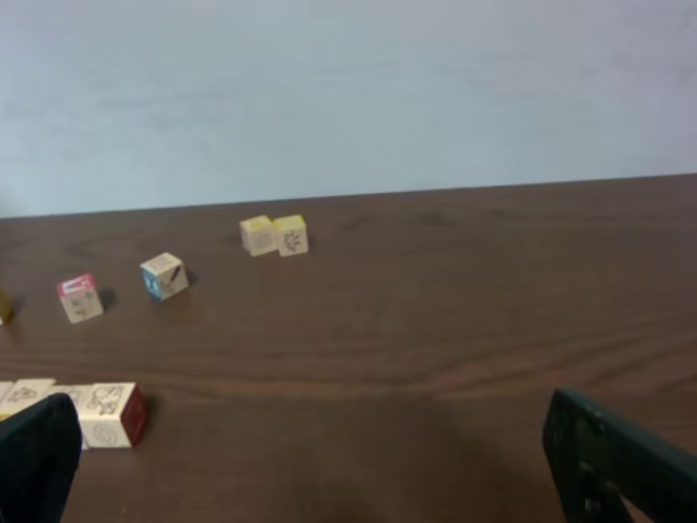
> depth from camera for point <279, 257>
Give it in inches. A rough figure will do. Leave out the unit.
19
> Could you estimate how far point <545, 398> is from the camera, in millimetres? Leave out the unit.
316
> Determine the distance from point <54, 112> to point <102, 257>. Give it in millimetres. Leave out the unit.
204
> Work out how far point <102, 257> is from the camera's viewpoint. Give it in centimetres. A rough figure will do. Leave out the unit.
51
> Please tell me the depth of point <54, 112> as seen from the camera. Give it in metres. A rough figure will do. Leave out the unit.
0.55
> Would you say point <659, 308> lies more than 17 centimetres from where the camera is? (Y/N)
Y.
